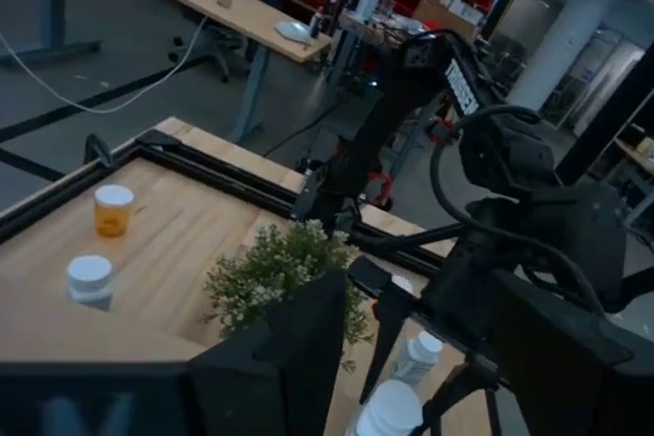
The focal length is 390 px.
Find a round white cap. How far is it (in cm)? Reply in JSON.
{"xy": [89, 271], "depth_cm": 42.6}
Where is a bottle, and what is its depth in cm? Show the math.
Pixel: (420, 350)
Edge pixels: (402, 347), (428, 370)
Size in the image = sqrt((428 - 402)**2 + (370 - 347)**2) = 35 px
Real size ~ 5.1 cm
Distance from the camera = focal length * real size / size in the image = 390 * 5.1 / 35 = 56.8 cm
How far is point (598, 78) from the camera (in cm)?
524.5
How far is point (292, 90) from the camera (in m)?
3.644
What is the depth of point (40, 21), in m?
2.438
